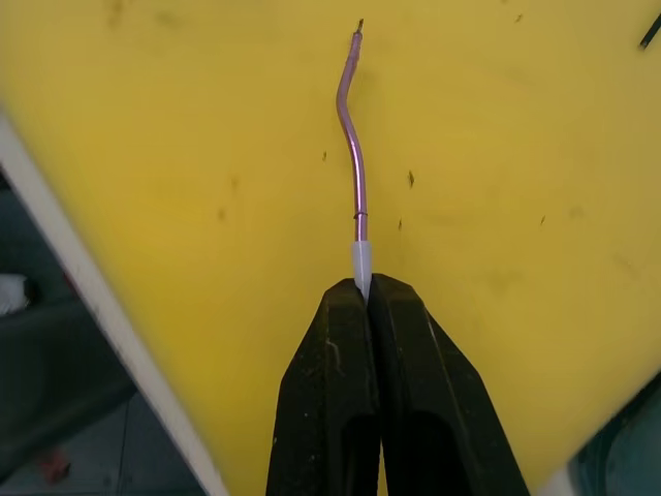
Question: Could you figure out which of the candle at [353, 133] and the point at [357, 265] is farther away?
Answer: The candle at [353, 133]

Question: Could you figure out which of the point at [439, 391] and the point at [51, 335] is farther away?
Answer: The point at [51, 335]

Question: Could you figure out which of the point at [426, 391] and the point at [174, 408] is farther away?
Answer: The point at [174, 408]

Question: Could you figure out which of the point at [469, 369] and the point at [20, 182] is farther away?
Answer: The point at [20, 182]

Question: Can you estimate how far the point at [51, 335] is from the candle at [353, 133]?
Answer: 0.255 m

